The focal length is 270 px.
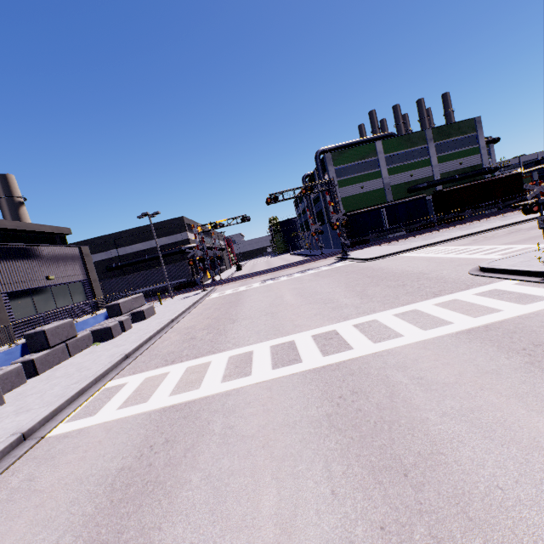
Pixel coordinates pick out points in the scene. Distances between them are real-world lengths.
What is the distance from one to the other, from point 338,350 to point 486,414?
364 centimetres

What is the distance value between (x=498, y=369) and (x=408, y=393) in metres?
1.73

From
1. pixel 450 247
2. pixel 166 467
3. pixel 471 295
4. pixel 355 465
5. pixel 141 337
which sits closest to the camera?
pixel 355 465

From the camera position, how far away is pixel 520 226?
22.1 meters

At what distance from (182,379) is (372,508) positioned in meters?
6.28

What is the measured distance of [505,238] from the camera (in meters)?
18.4

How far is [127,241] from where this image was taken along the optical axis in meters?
41.8

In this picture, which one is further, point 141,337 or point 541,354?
point 141,337

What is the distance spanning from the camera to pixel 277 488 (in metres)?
3.63

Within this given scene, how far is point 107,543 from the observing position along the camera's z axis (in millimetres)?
3445

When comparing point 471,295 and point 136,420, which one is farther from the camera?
point 471,295

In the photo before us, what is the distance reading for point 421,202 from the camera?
37750mm

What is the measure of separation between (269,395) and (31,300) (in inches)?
651

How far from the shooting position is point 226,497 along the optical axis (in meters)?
3.68

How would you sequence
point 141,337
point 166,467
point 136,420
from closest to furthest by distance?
point 166,467 < point 136,420 < point 141,337

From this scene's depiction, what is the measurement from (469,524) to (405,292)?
9.49 metres

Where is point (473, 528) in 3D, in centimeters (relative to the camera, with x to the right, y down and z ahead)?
(197, 250, 266)

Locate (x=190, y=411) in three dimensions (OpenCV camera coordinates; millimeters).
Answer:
(-1827, 3147, 6121)

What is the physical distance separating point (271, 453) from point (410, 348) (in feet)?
13.7

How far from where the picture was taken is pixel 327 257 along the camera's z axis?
34.2m

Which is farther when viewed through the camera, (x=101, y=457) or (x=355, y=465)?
(x=101, y=457)

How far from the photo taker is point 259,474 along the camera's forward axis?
12.9 ft

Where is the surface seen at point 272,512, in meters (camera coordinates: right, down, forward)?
(0.01, 2.93, 3.32)
